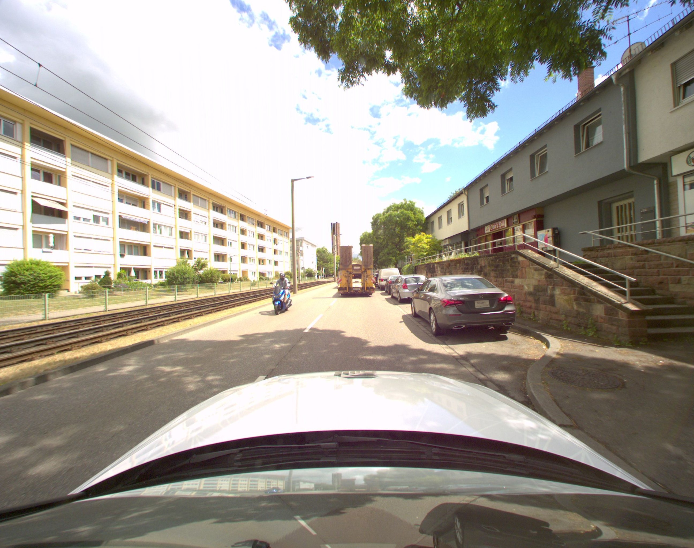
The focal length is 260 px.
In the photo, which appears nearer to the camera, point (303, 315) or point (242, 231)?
point (303, 315)

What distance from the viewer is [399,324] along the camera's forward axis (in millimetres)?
7900

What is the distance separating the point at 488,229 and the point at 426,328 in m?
13.3

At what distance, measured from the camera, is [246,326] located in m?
7.93

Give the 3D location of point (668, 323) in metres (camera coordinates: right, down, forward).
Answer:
(5.93, 0.94, 4.86)

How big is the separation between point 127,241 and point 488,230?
1335 inches

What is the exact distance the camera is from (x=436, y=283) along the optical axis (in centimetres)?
684

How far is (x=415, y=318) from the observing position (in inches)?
350

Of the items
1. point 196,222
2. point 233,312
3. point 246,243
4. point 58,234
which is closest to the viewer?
point 233,312

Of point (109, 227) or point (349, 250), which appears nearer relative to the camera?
point (349, 250)

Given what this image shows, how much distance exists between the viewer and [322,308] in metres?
11.5

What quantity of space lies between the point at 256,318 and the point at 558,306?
8.82 m

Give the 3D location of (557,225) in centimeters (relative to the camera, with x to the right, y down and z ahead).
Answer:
(984, -220, 1242)

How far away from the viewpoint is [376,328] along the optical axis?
23.9 feet

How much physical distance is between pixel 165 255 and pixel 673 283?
39.7 m

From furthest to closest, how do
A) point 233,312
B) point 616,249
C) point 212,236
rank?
point 212,236
point 233,312
point 616,249

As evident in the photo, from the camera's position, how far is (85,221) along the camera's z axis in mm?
26200

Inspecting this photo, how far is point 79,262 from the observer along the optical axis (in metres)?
22.8

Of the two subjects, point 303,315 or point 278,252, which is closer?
point 303,315

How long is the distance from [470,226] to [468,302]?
16.1 metres

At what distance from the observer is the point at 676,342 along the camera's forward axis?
4292 millimetres

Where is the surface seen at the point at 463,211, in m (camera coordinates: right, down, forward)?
(9.21, -4.96, 21.48)

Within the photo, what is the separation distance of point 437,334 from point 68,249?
30.5 m
